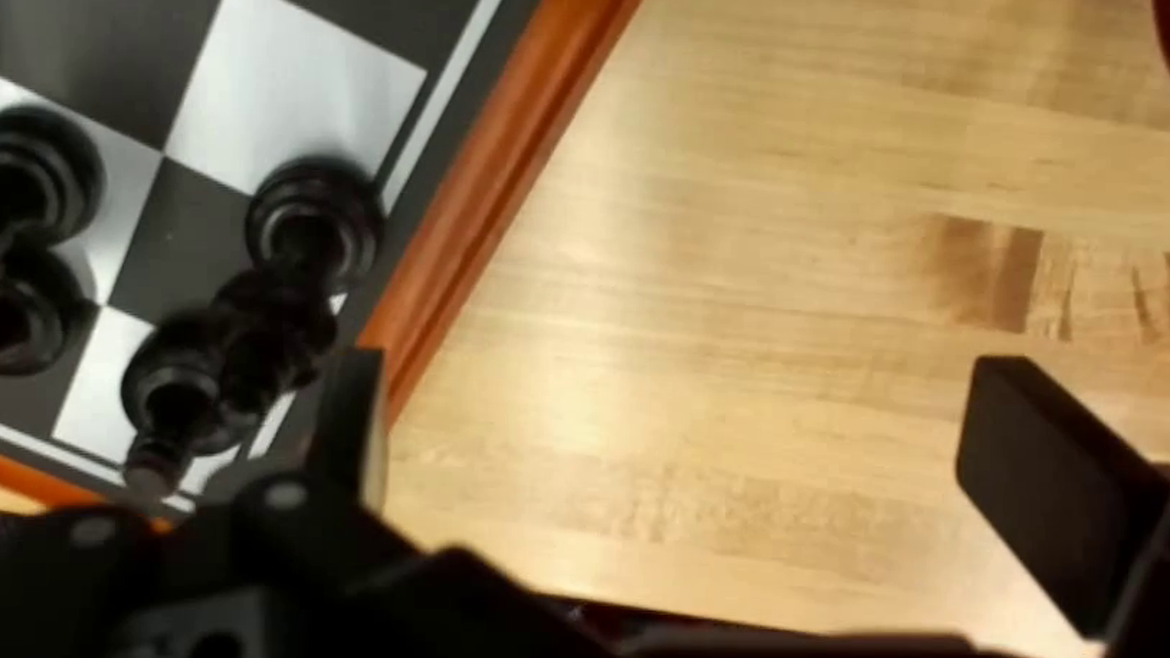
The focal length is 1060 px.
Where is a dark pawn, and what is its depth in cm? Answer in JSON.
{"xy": [275, 344], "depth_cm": 18.7}
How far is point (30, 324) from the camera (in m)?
0.22
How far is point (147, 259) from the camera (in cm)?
22.2
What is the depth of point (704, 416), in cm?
25.8
